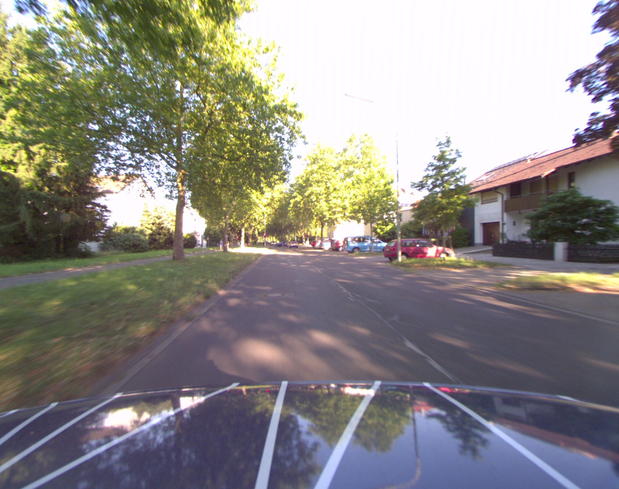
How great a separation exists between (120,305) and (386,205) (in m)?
20.8

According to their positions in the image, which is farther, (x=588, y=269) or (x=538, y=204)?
(x=538, y=204)

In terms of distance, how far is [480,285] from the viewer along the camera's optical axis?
9.58 meters

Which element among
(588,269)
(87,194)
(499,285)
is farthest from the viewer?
(87,194)

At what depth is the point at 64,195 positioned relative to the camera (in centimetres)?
2243

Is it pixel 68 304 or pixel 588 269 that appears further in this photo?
pixel 588 269

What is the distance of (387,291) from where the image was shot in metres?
8.83

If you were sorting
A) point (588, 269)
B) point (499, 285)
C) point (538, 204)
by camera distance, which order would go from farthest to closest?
1. point (538, 204)
2. point (588, 269)
3. point (499, 285)

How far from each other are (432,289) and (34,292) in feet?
38.3

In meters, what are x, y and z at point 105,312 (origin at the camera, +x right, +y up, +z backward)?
(-4.36, -1.45, -5.47)

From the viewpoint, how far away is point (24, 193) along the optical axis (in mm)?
18744

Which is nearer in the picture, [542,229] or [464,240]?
[542,229]

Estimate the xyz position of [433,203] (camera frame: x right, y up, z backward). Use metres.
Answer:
(6.24, 2.07, -14.85)

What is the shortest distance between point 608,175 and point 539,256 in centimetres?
692

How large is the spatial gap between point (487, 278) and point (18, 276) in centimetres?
1859

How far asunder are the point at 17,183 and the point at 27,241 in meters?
5.20

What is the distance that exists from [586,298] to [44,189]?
108 ft

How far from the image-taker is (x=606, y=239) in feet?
50.4

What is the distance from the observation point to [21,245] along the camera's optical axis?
20.3 meters

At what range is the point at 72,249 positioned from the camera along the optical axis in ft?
79.8

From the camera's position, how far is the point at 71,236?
22540 mm

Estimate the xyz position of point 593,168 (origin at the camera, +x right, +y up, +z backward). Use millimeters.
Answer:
(17628, 4755, -19056)

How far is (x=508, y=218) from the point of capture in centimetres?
2410
